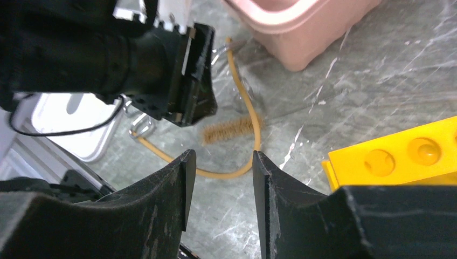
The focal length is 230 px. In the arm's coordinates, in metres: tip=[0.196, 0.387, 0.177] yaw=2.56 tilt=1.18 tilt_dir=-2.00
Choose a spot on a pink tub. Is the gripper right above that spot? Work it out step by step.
Pink tub: pixel (296, 26)
Where the gripper would land: (274, 176)
Offset right in the image ≈ 0.050 m
Offset up in the image ≈ 0.114 m
Image right, in the arm's axes = (cos(yaw), sin(yaw)) = (cos(2.56), sin(2.56)) = (-0.836, 0.549)
Image up, in the arm's axes = (-sin(yaw), cos(yaw)) = (-0.549, -0.836)
Move = offset right × image right + offset up × image up = 0.050 × (-0.836, 0.549) + 0.114 × (-0.549, -0.836) = (-0.104, -0.068) m
Goal = tip + move = (0.196, 0.387) + (-0.104, -0.068) = (0.092, 0.319) m
Distance to move = √((-0.104)² + (-0.068)²) = 0.124 m
Lined up (within 0.02 m)? 0.124 ≥ 0.02, so no
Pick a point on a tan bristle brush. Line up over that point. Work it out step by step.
Tan bristle brush: pixel (221, 131)
Where the gripper would land: (274, 176)
Offset right in the image ≈ -0.072 m
Offset up in the image ≈ 0.064 m
Image right, in the arm's axes = (cos(yaw), sin(yaw)) = (cos(2.56), sin(2.56)) = (-0.836, 0.549)
Image up, in the arm's axes = (-sin(yaw), cos(yaw)) = (-0.549, -0.836)
Move = offset right × image right + offset up × image up = -0.072 × (-0.836, 0.549) + 0.064 × (-0.549, -0.836) = (0.025, -0.093) m
Goal = tip + move = (0.196, 0.387) + (0.025, -0.093) = (0.221, 0.294) m
Distance to move = √(0.025² + (-0.093)²) = 0.096 m
Lined up already (within 0.02 m)? 0.096 ≥ 0.02, so no
